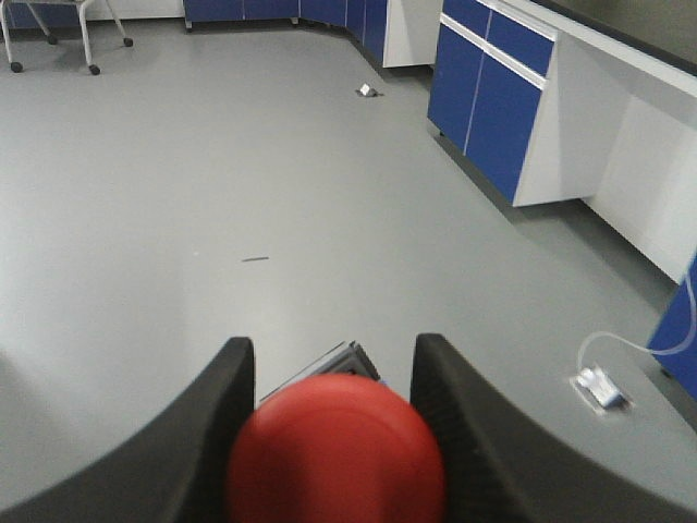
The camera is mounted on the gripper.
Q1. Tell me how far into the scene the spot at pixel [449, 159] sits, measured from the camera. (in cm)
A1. ~235.7 cm

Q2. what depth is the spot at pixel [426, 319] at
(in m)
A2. ~1.559 m

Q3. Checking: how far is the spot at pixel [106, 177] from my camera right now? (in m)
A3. ~2.158 m

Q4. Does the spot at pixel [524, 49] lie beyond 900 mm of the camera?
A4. Yes

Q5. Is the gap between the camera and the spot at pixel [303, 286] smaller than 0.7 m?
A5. No

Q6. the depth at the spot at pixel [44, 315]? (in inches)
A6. ~60.6 in

